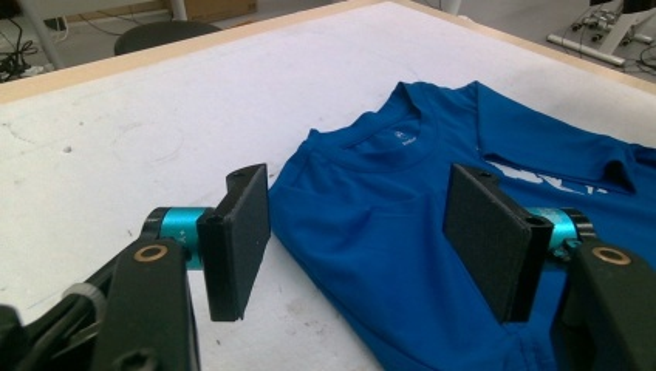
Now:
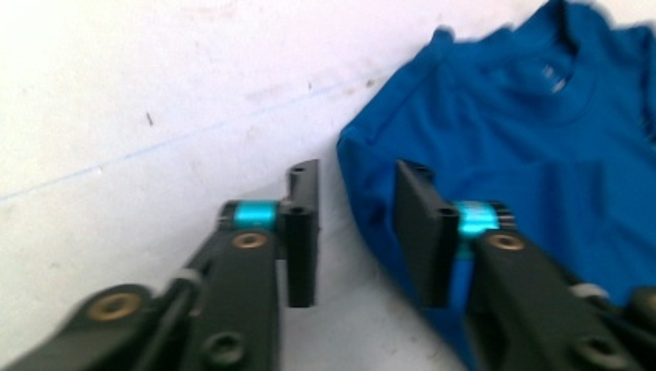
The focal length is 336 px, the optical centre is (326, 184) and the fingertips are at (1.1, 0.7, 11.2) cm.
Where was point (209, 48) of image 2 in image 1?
[163, 182]
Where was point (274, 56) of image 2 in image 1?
[206, 175]
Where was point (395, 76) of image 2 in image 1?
[284, 167]
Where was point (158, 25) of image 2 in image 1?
[130, 176]
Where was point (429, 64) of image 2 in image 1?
[305, 153]
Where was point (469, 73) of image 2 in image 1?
[335, 151]
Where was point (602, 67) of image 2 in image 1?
[442, 120]
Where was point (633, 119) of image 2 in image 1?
[470, 149]
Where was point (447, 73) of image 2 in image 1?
[318, 156]
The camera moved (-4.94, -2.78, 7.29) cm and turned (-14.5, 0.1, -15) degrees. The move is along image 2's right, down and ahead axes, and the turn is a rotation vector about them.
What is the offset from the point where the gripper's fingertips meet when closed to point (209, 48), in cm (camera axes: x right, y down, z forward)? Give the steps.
Same point in image 1: (163, 182)
Lens distortion: small
With the camera's turn undone = (163, 182) rotated by (14.5, -0.1, 15) degrees = (172, 51)
Parallax in x = 172 − 209 = -37 px
Pixels from centre = 172 − 326 = -154 px
Depth = (focal length × move right − pixels from centre × move ahead) ÷ parallax = (336 × (-4.94) − (-154) × 7.29) ÷ (-37) = (-1659.84 − (-1122.66)) ÷ (-37) = -537.18 ÷ (-37) = 14.5 cm
Right of the camera = (x − centre x) × depth ÷ focal length = (209 − 326) × 14.5 ÷ 336 = -5.0 cm
Down from the camera = (y − centre y) × depth ÷ focal length = (48 − 184) × 14.5 ÷ 336 = -5.9 cm
Offset = (right, down, depth) − fingertips = (-5.0, -5.9, 14.5) − (1.1, 0.7, 11.2) = (-6.1, -6.6, 3.3) cm
Is that point where the fingertips would close? no
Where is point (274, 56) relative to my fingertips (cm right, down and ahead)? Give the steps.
Same point in image 1: (206, 175)
Lens distortion: small
With the camera's turn undone = (206, 175) rotated by (14.5, -0.1, 15) degrees = (217, 55)
Parallax in x = 217 − 274 = -57 px
Pixels from centre = 217 − 326 = -109 px
Depth = (focal length × move right − pixels from centre × move ahead) ÷ parallax = (336 × (-4.94) − (-109) × 7.29) ÷ (-57) = (-1659.84 − (-794.61)) ÷ (-57) = -865.23 ÷ (-57) = 15.2 cm
Right of the camera = (x − centre x) × depth ÷ focal length = (274 − 326) × 15.2 ÷ 336 = -2.4 cm
Down from the camera = (y − centre y) × depth ÷ focal length = (56 − 184) × 15.2 ÷ 336 = -5.8 cm
Offset = (right, down, depth) − fingertips = (-2.4, -5.8, 15.2) − (1.1, 0.7, 11.2) = (-3.5, -6.5, 4.0) cm
Is that point where the fingertips would close? no
